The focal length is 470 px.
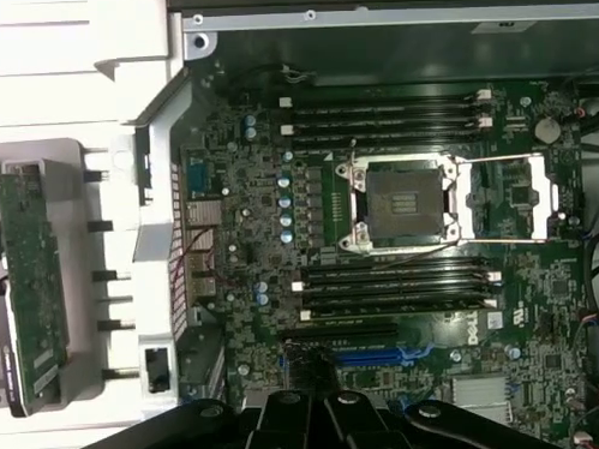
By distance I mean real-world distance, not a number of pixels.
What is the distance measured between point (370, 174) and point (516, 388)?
20.3 centimetres

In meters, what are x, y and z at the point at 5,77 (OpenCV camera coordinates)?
(-0.233, -0.116, 0.363)

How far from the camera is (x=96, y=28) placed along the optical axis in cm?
20.5

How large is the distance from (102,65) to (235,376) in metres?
0.25

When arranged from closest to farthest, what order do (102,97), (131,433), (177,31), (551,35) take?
(131,433) → (177,31) → (551,35) → (102,97)

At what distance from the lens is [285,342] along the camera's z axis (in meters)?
0.36

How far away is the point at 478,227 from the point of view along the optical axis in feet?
1.20

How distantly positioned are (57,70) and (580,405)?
0.49 m

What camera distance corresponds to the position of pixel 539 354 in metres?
0.38

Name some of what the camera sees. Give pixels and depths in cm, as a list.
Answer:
- square processor socket [399,204]: 36.2 cm
- green motherboard [255,226]: 35.9 cm

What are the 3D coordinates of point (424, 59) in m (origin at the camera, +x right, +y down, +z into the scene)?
(0.079, -0.104, 0.298)

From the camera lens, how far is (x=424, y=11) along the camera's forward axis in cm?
21.1

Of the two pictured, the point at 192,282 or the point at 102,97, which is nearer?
the point at 192,282

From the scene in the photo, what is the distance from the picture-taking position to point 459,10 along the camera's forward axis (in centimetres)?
21.1

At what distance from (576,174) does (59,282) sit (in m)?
0.41

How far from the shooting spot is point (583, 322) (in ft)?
1.17

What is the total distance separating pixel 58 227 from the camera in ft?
1.14

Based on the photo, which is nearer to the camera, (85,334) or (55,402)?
(55,402)
